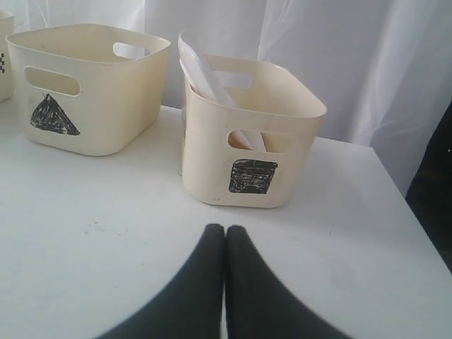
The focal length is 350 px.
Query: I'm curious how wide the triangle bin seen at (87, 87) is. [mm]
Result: 242
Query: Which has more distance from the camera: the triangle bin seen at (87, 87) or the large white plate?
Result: triangle bin
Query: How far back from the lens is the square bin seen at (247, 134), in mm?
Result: 435
